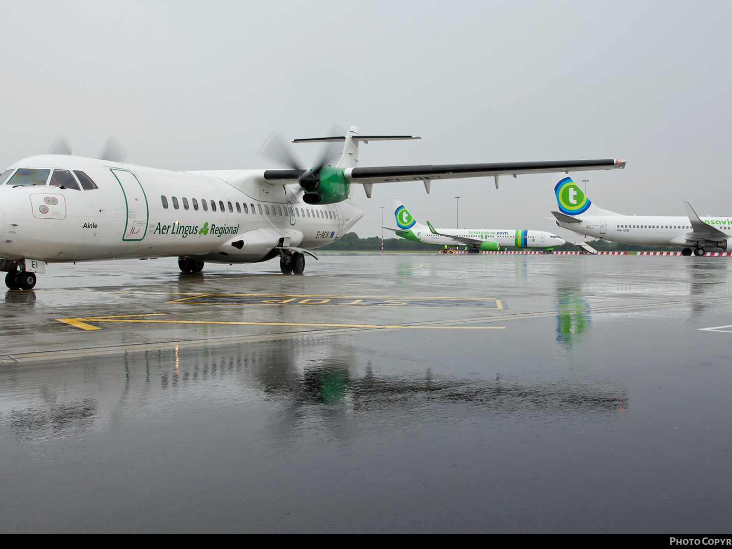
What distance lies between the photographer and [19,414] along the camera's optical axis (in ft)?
14.3

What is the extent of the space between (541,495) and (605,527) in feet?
1.20

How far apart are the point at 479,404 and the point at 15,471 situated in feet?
9.81

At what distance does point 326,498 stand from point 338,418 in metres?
1.31

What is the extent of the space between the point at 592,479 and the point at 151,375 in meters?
4.06

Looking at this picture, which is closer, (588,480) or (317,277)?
(588,480)

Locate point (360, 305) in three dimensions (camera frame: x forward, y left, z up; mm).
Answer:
(12134, 105, -612)

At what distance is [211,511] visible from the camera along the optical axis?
2.81 metres

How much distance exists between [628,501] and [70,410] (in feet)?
12.3

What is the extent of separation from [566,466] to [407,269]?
25376 mm

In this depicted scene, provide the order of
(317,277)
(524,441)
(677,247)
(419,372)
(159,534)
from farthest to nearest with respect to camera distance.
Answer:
(677,247), (317,277), (419,372), (524,441), (159,534)

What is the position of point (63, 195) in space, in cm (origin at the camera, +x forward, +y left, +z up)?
(1445, 704, 183)

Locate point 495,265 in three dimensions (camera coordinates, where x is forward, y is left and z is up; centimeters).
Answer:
(3291, -713, 52)

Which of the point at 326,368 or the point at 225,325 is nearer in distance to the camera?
the point at 326,368

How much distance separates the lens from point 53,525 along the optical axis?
8.80ft

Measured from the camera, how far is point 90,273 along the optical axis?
2517 centimetres

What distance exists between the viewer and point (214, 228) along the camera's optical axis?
1953 cm

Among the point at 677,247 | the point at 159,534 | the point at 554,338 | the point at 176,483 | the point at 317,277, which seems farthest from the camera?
the point at 677,247

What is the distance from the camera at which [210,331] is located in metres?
8.56

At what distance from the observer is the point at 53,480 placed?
313cm

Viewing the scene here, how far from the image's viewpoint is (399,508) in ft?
9.23

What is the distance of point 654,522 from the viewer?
2.63 m

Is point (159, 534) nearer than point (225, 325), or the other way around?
point (159, 534)
